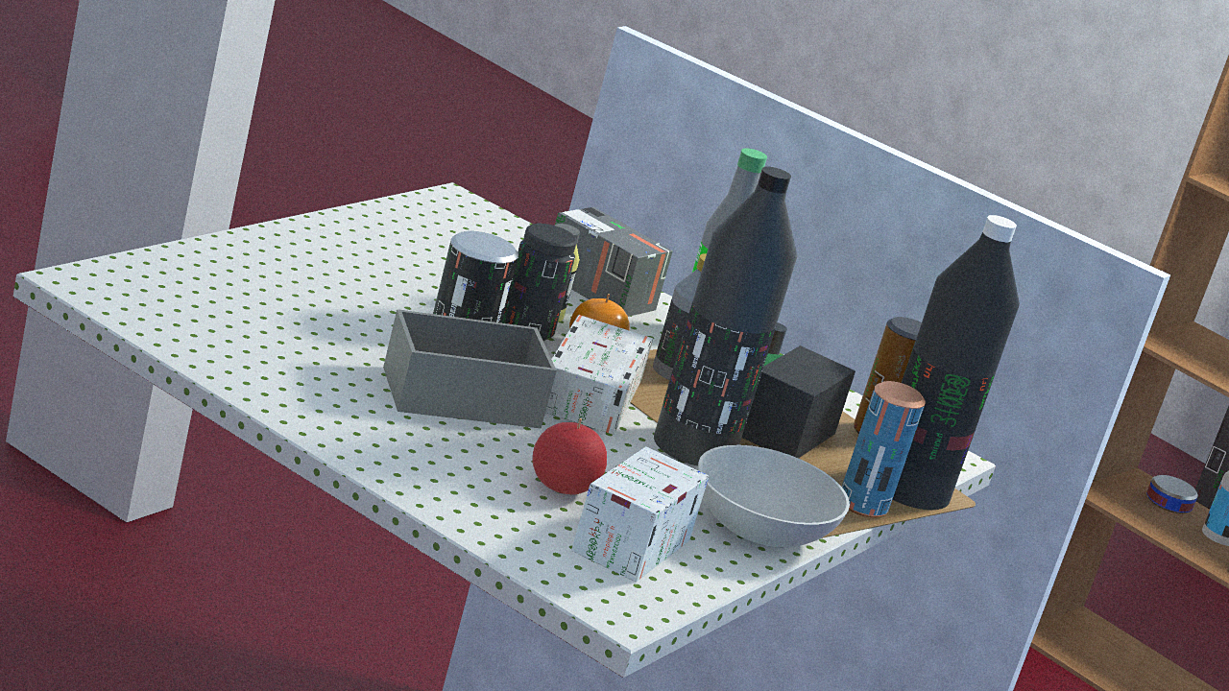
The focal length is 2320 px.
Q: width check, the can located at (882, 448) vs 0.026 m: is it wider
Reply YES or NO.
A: YES
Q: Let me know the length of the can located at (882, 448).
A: Measured along its longest side, the can located at (882, 448) is about 0.14 m.
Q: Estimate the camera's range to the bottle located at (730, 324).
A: The depth of the bottle located at (730, 324) is 2.31 m.
